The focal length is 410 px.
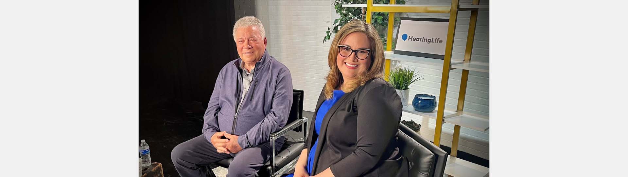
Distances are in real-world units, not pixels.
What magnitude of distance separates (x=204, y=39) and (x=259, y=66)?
393mm

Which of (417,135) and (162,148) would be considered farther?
(162,148)

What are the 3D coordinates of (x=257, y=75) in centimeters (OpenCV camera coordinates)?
(-27, -6, 196)

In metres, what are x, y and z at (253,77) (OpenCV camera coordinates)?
(-0.29, -0.05, 1.97)

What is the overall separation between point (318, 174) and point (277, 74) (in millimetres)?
512

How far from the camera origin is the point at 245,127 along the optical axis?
6.63ft

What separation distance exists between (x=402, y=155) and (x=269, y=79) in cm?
71

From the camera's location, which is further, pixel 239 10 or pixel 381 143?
pixel 239 10

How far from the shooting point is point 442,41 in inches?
66.6

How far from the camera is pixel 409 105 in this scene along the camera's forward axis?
5.77 feet

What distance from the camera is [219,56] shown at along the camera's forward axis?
2078 mm

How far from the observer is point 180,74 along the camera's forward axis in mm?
2225

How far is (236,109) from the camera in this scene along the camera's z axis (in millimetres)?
2025

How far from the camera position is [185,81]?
7.32ft

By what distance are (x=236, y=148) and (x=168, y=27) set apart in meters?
0.74

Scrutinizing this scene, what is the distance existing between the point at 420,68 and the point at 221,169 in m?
1.10

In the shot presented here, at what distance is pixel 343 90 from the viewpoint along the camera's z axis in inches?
67.2

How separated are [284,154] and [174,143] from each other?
641mm

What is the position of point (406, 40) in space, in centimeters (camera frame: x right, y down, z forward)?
(40, -20, 177)

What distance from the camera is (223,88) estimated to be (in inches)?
81.5
